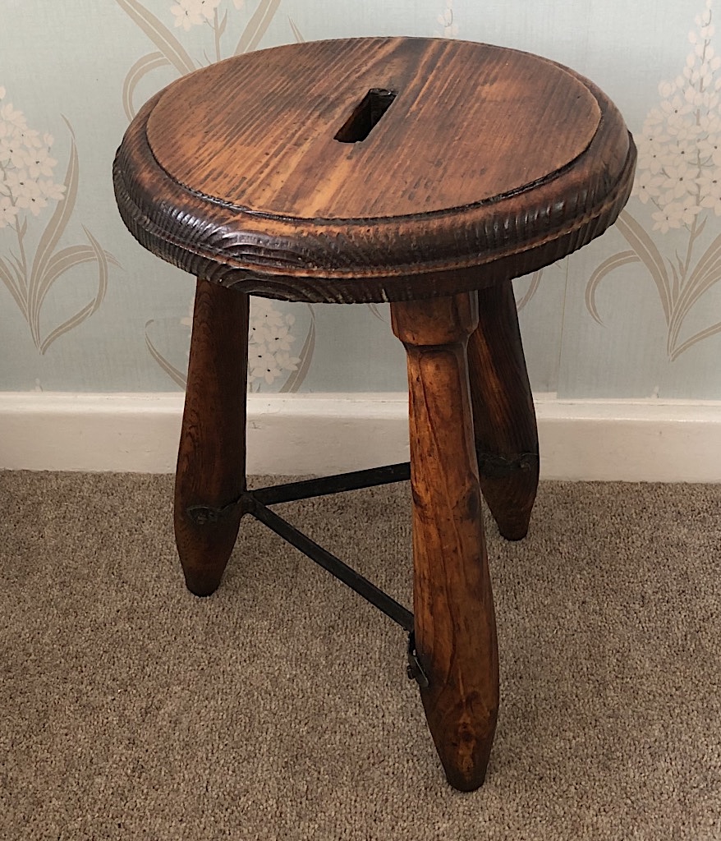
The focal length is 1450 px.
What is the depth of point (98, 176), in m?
1.165
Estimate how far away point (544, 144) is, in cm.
83.9
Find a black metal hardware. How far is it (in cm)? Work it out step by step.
Location: (317, 551)
Endpoints: (256, 489), (426, 677)
Size in the image = sqrt((426 - 256)^2 + (677 - 489)^2) = 253 px
Physical size ≈ 19.3 cm
Depth = focal length * physical size / size in the image = 1450 * 19.3 / 253 = 110.6 cm
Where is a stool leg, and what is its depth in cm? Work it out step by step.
Location: (448, 538)
Endpoints: (435, 300), (466, 791)
Size in the image = sqrt((466 - 435)^2 + (791 - 300)^2) = 492 px
Physical size ≈ 31.0 cm
Depth = focal length * physical size / size in the image = 1450 * 31.0 / 492 = 91.4 cm
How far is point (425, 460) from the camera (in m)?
0.886
